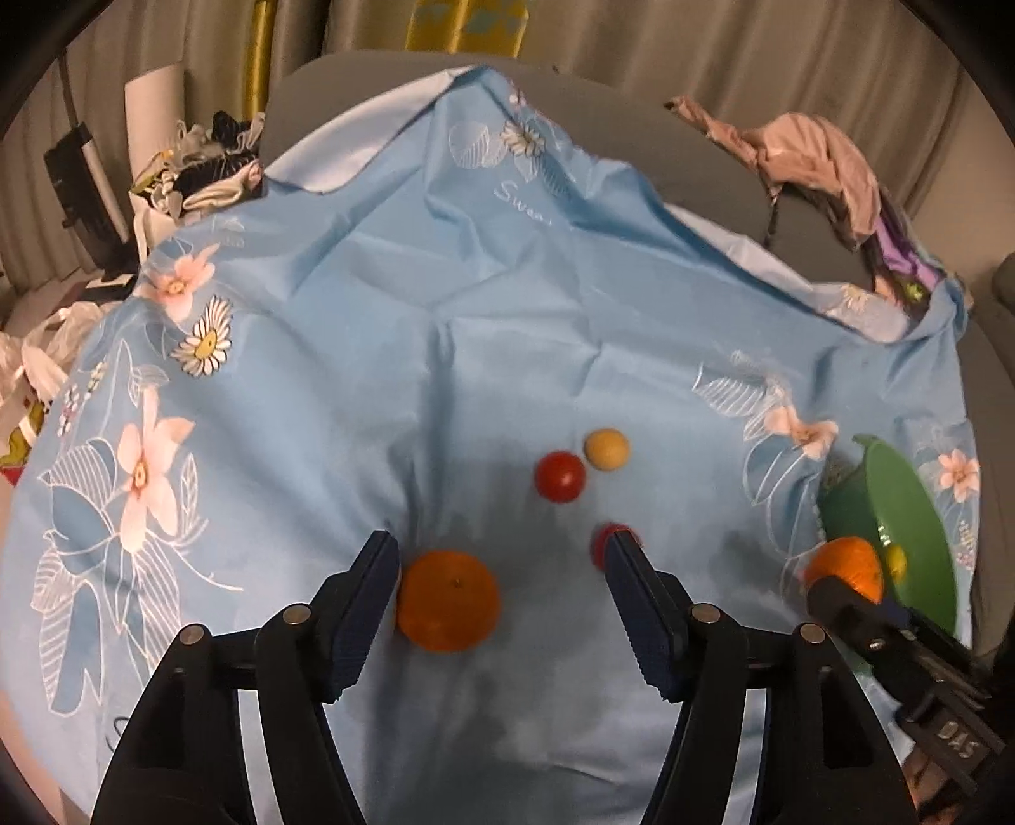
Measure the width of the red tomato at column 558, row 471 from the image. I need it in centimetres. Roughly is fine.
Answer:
3 centimetres
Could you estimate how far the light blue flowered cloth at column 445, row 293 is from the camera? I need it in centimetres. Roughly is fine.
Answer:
29 centimetres
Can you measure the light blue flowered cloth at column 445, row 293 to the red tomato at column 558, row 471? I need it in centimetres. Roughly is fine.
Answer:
17 centimetres
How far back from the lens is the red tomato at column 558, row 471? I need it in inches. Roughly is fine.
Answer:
8 inches
